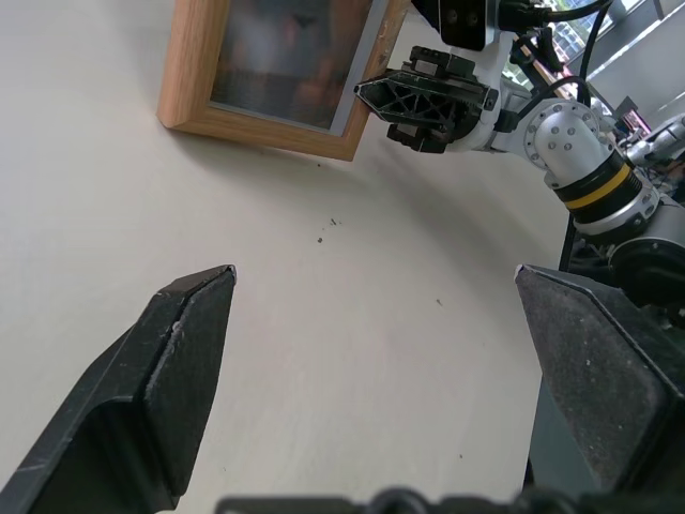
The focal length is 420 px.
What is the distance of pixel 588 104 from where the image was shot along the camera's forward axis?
312 mm

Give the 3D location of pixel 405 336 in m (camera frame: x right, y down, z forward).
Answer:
(0.035, 0.043, 0.234)

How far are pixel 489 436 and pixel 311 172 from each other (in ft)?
0.599

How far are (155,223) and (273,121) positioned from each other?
0.319 ft

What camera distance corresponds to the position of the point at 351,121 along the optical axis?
265mm

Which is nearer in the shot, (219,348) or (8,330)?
(219,348)

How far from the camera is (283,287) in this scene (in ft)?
0.654

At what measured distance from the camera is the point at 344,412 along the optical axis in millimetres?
183

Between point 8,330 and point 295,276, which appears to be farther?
point 295,276

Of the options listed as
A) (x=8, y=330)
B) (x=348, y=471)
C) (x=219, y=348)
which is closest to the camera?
(x=219, y=348)

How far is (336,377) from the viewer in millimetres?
191

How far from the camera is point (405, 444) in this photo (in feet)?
0.633

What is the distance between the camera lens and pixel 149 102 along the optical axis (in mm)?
205

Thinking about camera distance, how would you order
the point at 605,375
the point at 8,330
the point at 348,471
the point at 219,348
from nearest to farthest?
the point at 605,375, the point at 219,348, the point at 8,330, the point at 348,471

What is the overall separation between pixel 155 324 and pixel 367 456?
13.7 centimetres

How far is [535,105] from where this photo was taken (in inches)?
11.83

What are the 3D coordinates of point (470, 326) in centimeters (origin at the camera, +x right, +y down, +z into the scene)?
(8.4, 4.4, 27.7)

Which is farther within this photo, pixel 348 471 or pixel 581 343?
pixel 348 471

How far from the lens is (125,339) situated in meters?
0.068

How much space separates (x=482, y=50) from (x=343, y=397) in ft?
0.756

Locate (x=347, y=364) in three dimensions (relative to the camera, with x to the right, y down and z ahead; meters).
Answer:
(0.002, 0.050, 0.198)

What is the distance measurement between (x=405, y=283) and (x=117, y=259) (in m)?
0.161

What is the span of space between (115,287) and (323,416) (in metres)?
0.096
